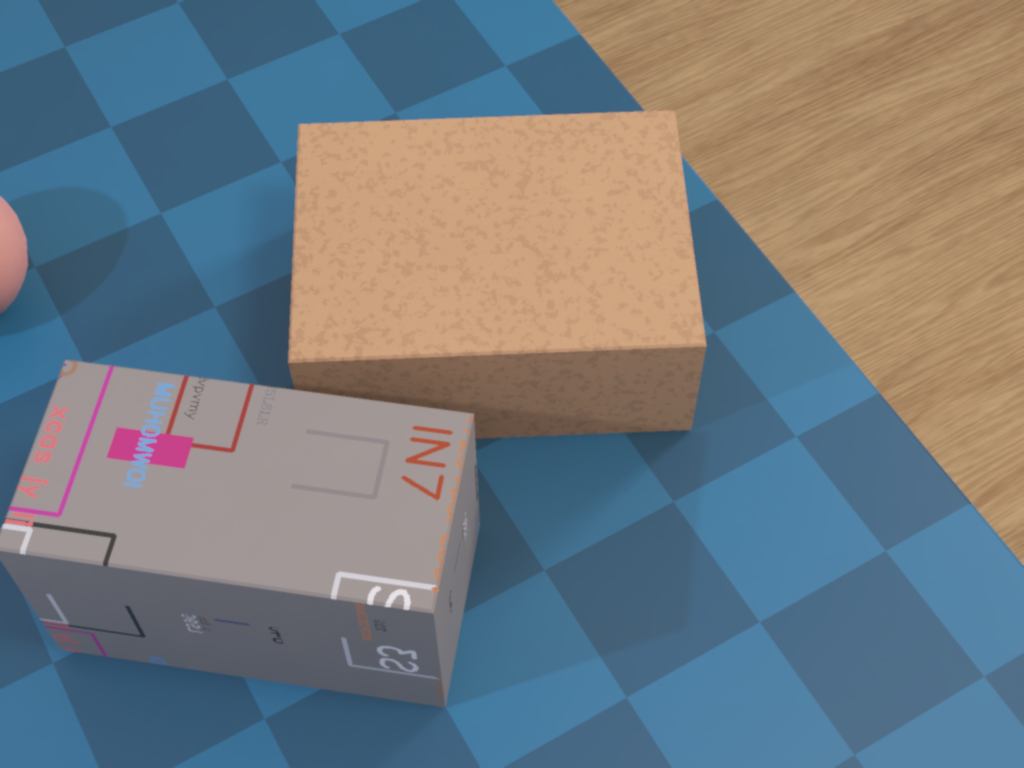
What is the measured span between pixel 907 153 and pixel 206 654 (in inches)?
54.77

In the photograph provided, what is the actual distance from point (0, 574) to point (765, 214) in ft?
4.155

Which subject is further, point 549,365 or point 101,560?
point 549,365

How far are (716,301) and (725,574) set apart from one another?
0.110 m

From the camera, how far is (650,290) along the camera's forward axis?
495 millimetres

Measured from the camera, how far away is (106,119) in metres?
0.608

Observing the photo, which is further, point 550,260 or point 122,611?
point 550,260

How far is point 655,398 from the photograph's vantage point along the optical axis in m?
0.510

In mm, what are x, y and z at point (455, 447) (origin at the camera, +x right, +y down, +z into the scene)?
(-16, 18, 441)

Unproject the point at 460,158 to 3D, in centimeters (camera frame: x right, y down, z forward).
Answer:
(-1.8, -7.8, 52.6)

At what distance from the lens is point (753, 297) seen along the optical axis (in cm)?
56.0

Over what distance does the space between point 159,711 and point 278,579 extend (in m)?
0.088

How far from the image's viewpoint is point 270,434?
1.457 ft

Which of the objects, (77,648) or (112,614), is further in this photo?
(77,648)

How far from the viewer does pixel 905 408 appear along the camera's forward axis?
152.8 cm

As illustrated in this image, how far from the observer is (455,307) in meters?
0.492

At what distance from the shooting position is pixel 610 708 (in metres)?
0.476
